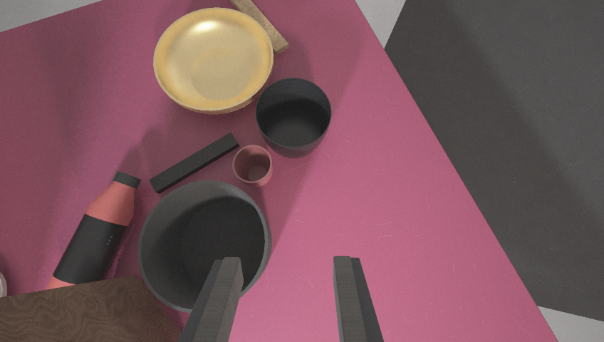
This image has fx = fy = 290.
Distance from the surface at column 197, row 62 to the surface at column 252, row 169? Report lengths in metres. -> 0.19 m
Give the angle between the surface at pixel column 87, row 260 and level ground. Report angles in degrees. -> 33 degrees
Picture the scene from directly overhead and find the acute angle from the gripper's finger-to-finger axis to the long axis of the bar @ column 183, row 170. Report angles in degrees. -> 33 degrees
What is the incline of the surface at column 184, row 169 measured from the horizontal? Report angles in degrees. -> 0 degrees
